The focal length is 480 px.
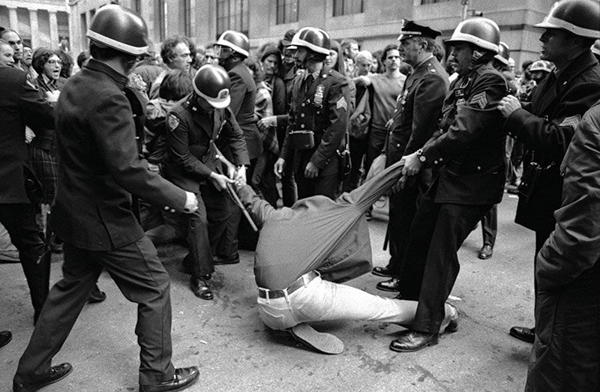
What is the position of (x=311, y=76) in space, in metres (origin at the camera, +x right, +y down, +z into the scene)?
(0.11, -1.09, 4.38)

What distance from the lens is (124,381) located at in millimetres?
2768

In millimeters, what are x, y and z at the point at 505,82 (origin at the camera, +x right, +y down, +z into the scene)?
(1227, -675, 2865)

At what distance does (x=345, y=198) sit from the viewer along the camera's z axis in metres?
3.06

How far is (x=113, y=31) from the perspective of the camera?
7.58 ft

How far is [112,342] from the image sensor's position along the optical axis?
316cm

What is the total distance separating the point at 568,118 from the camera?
2508 millimetres

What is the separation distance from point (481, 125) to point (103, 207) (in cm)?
215

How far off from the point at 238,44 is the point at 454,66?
2.46 meters

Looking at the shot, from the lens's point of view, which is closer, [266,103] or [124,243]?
[124,243]

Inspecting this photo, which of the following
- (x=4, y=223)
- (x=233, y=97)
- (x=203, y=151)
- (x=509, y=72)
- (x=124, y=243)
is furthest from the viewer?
(x=509, y=72)

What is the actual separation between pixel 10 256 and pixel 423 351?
382cm

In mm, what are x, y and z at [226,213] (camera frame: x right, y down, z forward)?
(-668, 158, 4391)

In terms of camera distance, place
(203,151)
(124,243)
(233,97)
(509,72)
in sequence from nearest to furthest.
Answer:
(124,243) → (203,151) → (233,97) → (509,72)

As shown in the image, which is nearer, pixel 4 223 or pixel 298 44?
pixel 4 223

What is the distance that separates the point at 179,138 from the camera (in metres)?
3.83

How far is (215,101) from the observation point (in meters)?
3.69

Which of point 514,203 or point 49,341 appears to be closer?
point 49,341

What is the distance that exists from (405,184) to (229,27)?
71.0 ft

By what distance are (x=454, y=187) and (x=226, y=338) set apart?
5.92ft

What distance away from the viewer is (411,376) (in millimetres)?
2846

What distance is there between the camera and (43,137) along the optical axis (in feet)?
13.9

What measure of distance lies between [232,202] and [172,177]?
718mm
